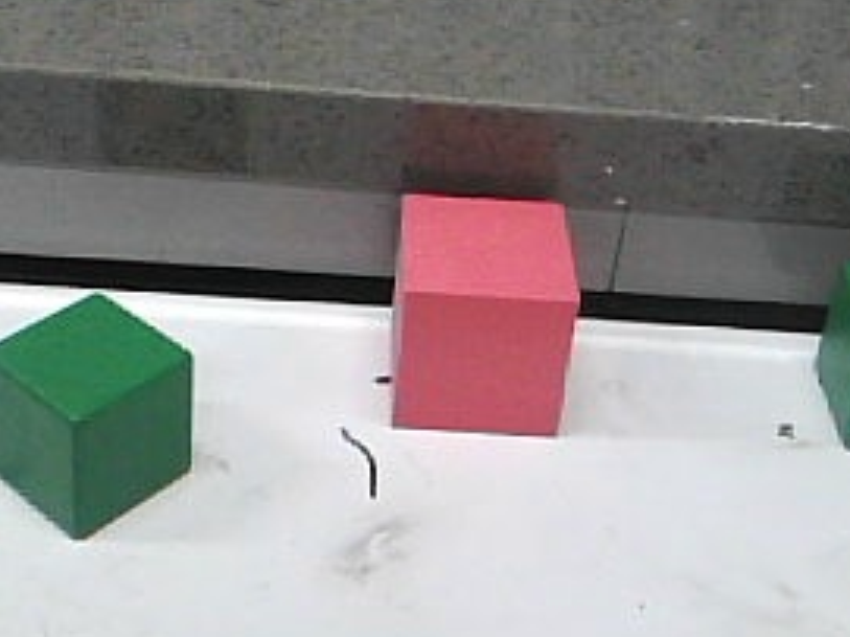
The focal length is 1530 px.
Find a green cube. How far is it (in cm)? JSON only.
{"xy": [86, 390], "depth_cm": 46.7}
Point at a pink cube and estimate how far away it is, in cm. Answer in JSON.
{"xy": [490, 265], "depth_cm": 52.1}
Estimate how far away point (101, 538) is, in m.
0.481
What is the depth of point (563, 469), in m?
0.526
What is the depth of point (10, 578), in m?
0.464
